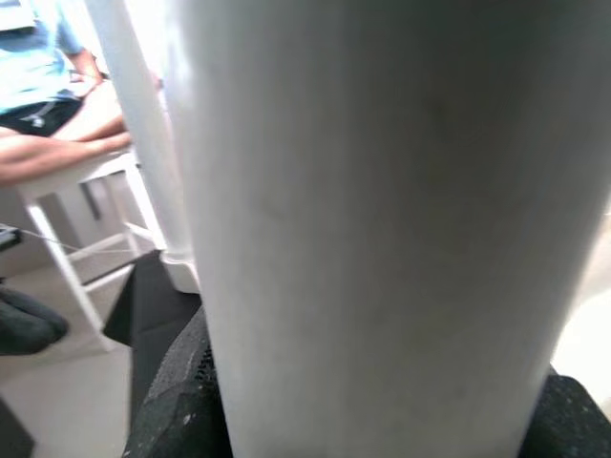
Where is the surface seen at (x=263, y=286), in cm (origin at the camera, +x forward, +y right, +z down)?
(5.2, -0.6, 0.9)

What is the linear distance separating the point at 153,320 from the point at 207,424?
1.080 feet

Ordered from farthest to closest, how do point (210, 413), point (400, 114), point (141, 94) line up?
point (141, 94) → point (210, 413) → point (400, 114)

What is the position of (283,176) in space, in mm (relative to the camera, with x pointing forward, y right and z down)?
(45, -3, -5)

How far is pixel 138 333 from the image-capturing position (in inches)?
13.67

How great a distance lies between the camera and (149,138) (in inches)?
13.92

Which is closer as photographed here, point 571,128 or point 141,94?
point 571,128

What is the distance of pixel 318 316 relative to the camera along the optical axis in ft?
0.165

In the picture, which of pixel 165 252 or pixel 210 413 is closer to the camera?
pixel 210 413

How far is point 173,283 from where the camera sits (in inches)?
15.80

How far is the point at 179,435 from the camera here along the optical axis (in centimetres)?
5.7

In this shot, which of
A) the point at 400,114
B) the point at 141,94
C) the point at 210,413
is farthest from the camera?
the point at 141,94

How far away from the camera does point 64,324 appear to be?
8.39 inches

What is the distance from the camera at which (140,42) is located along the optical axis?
34.7 centimetres

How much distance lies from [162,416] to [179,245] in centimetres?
34.8

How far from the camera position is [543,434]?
0.198ft

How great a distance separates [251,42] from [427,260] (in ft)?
0.103

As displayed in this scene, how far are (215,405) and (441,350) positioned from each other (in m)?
0.037

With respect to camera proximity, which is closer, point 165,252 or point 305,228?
point 305,228

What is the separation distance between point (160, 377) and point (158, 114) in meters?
0.336

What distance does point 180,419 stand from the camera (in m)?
0.059

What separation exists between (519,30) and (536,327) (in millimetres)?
39

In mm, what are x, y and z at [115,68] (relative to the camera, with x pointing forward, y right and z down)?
(326, -163, -133)
